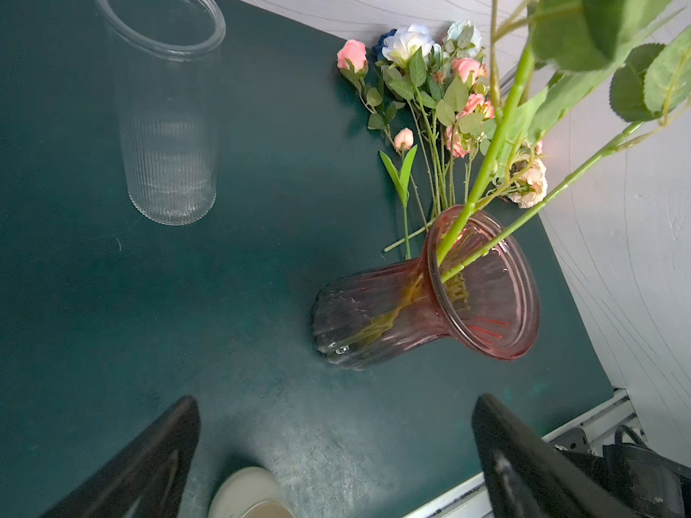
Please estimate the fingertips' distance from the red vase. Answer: Around 14.4 centimetres.
